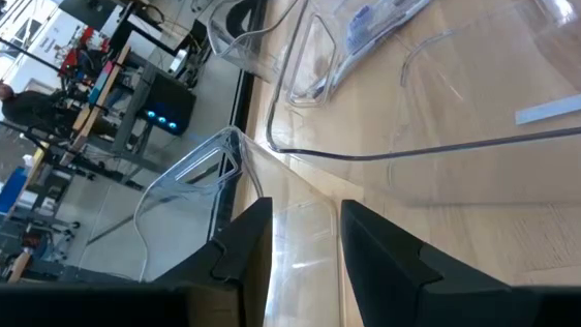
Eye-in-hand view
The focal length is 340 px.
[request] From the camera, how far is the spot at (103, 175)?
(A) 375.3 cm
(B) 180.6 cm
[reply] A
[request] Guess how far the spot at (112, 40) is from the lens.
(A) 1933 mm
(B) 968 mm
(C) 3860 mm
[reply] C
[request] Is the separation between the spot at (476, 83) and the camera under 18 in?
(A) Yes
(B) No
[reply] A
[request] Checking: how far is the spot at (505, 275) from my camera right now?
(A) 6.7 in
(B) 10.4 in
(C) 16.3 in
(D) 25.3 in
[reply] A
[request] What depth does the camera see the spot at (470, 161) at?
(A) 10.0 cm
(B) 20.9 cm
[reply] B
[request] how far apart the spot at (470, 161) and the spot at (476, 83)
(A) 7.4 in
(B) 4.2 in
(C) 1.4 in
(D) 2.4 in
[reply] D
